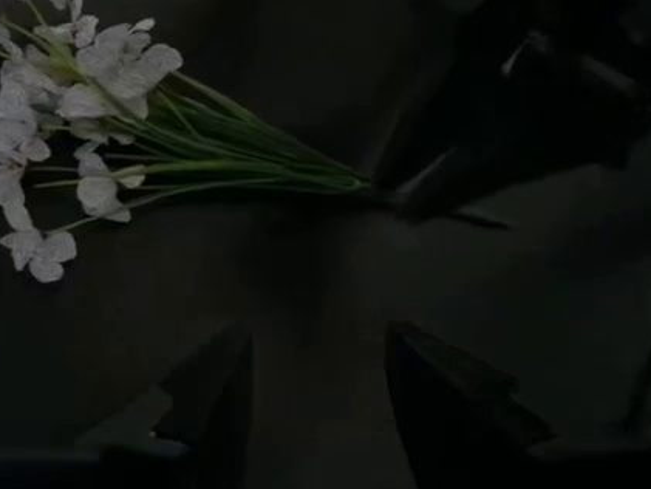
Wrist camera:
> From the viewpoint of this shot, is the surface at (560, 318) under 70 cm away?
yes
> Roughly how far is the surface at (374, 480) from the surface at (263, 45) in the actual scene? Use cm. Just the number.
26
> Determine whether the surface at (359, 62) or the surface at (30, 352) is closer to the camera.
surface at (30, 352)
